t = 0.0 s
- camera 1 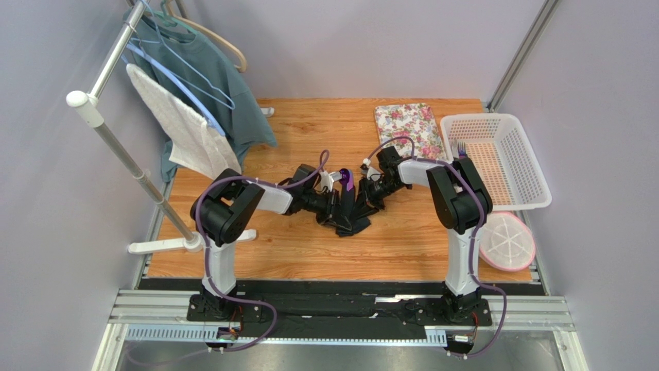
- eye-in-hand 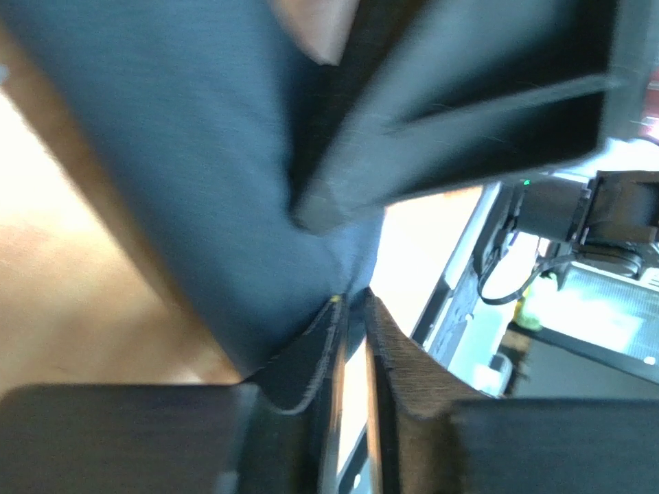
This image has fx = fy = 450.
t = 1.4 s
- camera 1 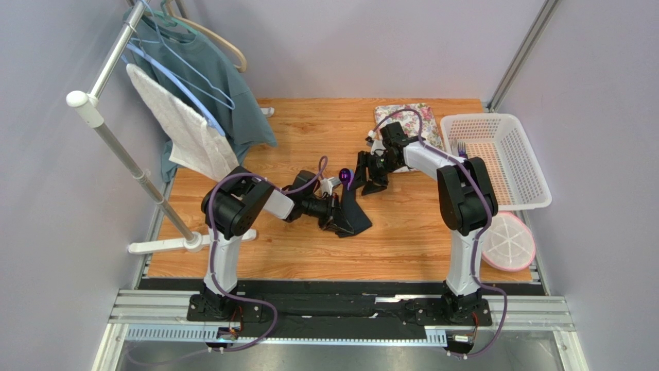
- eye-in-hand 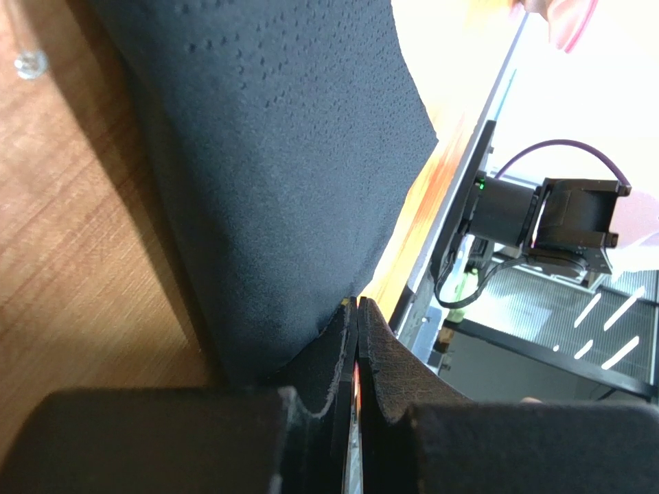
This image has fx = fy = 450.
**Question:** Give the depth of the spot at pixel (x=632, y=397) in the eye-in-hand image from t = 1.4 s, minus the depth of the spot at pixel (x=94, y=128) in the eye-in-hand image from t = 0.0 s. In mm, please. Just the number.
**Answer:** 3637

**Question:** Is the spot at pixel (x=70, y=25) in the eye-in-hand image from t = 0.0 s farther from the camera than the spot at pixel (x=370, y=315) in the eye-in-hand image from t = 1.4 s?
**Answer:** No.

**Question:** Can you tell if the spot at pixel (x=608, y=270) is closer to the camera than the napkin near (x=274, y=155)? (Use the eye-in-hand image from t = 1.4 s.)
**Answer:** No.

